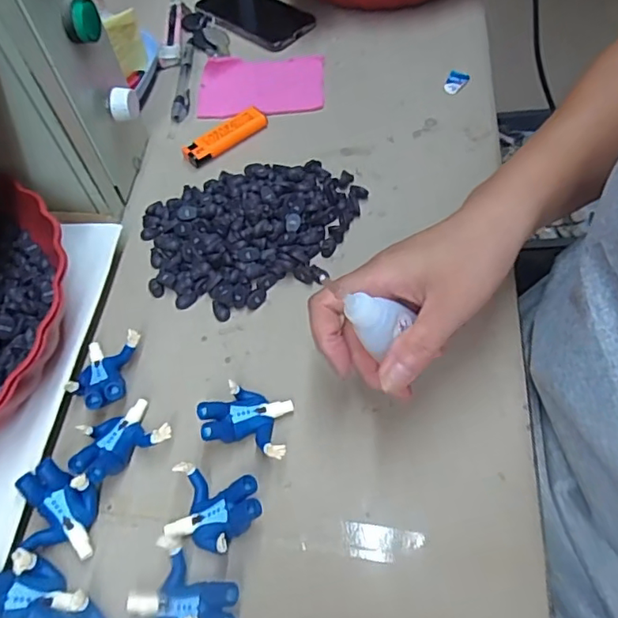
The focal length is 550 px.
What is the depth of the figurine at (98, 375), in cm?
36.1
